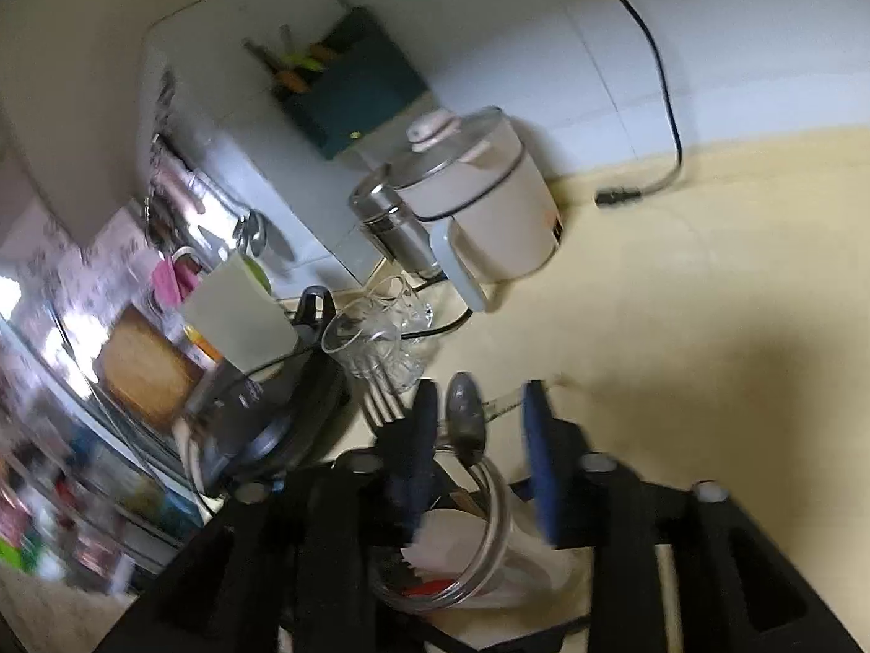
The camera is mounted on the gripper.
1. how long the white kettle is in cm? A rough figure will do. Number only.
23
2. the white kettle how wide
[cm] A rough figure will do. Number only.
15
